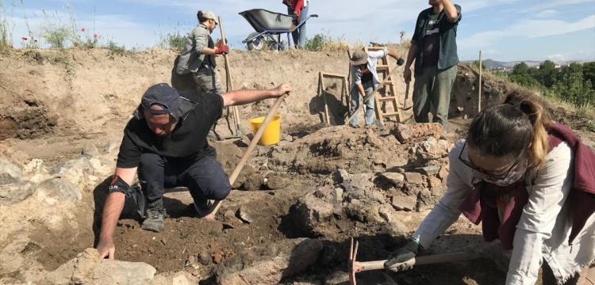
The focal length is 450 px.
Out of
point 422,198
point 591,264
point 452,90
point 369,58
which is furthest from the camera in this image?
point 452,90

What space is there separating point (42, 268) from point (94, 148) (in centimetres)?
399

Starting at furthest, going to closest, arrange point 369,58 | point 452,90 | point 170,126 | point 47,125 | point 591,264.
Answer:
point 452,90, point 369,58, point 47,125, point 170,126, point 591,264

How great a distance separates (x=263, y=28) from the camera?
368 inches

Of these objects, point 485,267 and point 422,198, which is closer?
point 485,267

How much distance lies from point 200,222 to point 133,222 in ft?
1.64

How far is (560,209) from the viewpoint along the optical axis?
192cm

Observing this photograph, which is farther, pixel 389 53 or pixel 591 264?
pixel 389 53

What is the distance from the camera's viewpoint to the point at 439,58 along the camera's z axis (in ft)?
16.7

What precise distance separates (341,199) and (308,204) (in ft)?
0.86

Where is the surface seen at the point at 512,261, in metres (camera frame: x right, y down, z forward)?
(0.91, 0.50, 1.88)

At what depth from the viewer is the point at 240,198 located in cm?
421

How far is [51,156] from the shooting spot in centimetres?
655

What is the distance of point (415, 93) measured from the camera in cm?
539

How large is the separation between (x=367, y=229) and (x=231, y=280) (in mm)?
1050

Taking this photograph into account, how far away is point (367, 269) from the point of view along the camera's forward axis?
7.29 feet

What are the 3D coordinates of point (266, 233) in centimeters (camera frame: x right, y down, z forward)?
(-23, 68, 335)

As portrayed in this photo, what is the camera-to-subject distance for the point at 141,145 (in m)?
3.21

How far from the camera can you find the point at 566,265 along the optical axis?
7.08 feet

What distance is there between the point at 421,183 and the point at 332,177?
0.81m

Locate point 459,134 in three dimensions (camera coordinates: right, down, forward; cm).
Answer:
(80, -4, 219)

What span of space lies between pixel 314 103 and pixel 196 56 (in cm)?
338

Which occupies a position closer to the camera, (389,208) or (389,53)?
(389,208)
